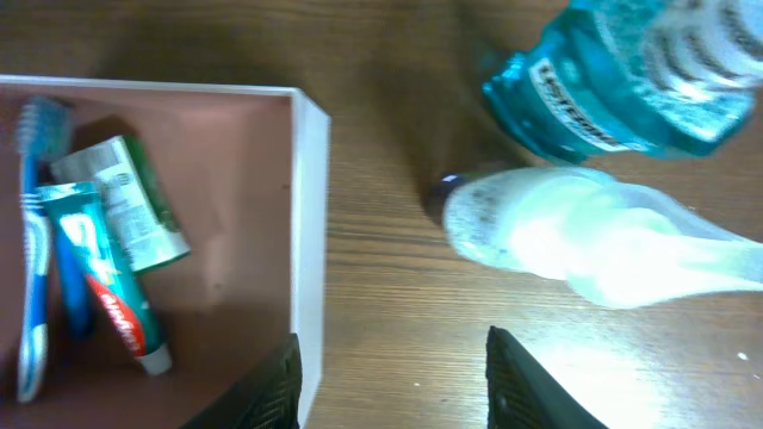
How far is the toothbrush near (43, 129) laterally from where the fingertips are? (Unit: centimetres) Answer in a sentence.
In the left-right direction, the toothbrush near (43, 129) is displaced from the claw by 19.9 cm to the left.
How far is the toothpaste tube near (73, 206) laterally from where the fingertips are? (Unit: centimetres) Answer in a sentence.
In the left-right direction, the toothpaste tube near (73, 206) is displaced from the claw by 17.4 cm to the left.
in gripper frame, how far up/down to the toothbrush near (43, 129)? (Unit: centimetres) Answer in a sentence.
The up/down move of the end effector in its own frame that lines it up with the toothbrush near (43, 129) is 2.3 cm up.
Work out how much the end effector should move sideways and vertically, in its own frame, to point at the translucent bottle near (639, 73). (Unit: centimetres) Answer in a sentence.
The sideways and vertical offset from the gripper's axis to the translucent bottle near (639, 73) is 8.6 cm to the right and 6.1 cm up.
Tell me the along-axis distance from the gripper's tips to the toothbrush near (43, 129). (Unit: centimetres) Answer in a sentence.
Measured along the approach axis, the fingertips are short of the toothbrush near (43, 129) by 15.3 cm.
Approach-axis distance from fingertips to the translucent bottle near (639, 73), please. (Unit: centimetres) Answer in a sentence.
The forward offset of the translucent bottle near (639, 73) from the gripper's fingertips along the tool axis is 6.4 cm.
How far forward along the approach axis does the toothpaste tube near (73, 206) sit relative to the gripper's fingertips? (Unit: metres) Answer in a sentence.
In the pointing direction, the distance still to close between the jaws and the toothpaste tube near (73, 206) is 0.127 m.
